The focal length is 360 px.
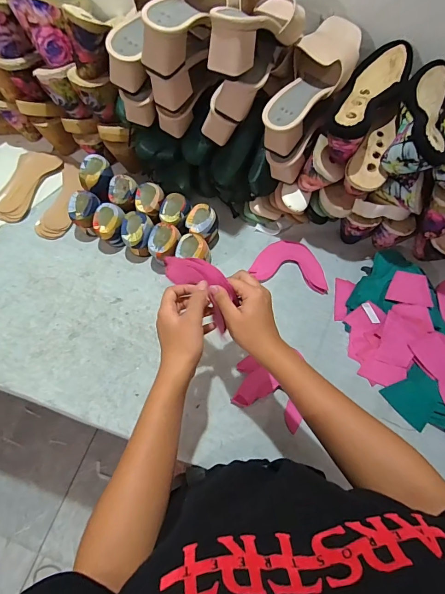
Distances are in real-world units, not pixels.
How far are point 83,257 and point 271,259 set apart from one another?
0.349 m

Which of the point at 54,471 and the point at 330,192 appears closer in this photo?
the point at 330,192

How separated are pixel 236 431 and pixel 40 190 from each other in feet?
1.893

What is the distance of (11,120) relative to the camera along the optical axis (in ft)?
2.236

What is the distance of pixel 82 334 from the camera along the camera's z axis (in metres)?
0.604

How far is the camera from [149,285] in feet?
2.103

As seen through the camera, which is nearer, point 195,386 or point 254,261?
point 195,386

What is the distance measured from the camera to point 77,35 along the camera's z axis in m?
0.496

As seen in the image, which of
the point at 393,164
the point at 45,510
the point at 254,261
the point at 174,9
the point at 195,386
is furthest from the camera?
the point at 45,510

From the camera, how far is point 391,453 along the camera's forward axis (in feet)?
1.146

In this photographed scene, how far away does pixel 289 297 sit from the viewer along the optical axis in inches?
25.12

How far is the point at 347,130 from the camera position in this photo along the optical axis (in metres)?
0.477

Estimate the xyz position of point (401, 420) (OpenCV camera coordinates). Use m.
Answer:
(0.282, 0.194, 0.564)

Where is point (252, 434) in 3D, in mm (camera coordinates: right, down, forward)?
(45, 209, 546)

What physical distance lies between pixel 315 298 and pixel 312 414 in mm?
288

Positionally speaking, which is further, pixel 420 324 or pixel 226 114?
pixel 420 324

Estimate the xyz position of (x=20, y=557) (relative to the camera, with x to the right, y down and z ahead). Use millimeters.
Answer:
(-608, 780, 1074)

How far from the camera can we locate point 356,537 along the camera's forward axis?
20.6 cm

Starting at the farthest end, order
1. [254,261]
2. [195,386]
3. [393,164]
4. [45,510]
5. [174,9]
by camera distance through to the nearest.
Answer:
[45,510]
[254,261]
[195,386]
[393,164]
[174,9]

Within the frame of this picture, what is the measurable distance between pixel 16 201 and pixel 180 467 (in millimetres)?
565

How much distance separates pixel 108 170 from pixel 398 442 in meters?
0.601

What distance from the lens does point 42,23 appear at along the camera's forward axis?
20.71 inches

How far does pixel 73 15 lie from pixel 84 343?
1.544 ft
